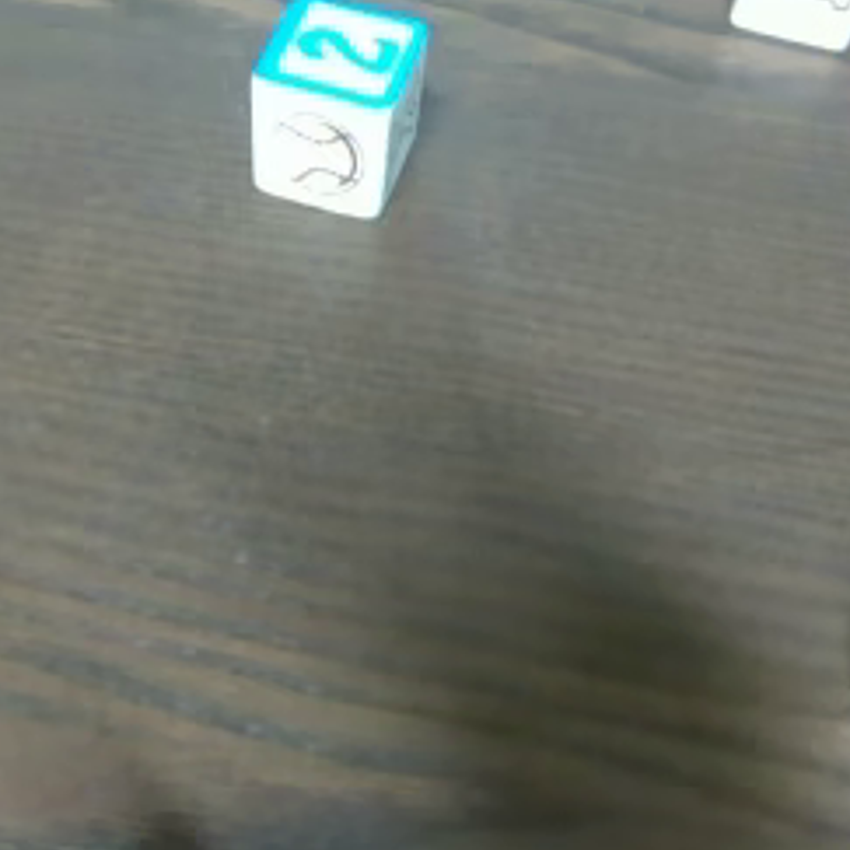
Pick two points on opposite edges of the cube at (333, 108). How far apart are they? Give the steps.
Physical size ≈ 4.0 cm
Endpoints: (310, 203), (358, 6)
Size in the image = √((358 − 310)² + (203 − 6)²) = 203 px
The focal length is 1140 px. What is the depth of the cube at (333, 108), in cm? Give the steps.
Depth = focal length × physical size / size in the image = 1140 × 4.0 / 203 = 22.5 cm
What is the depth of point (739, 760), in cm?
19.0
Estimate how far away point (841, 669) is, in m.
0.198
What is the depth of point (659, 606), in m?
0.203
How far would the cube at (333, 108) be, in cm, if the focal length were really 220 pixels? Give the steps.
Depth = focal length × physical size / size in the image = 220 × 4.0 / 203 = 4.3 cm
